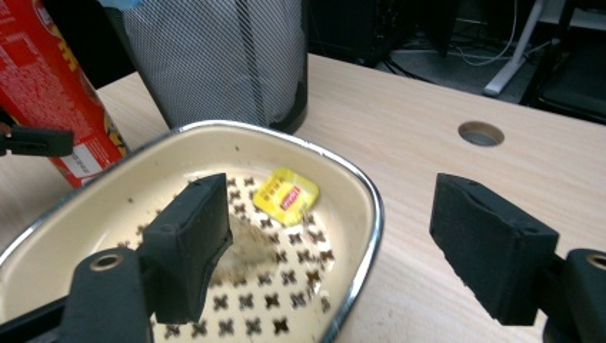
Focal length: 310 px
the point at x=140, y=90/the yellow tea-bag packet closer to camera = yellow tea-bag packet
range to the point at x=565, y=149 (centimeters) = 33.8
the point at x=252, y=216 depth from viewpoint (centimeters) = 16.9
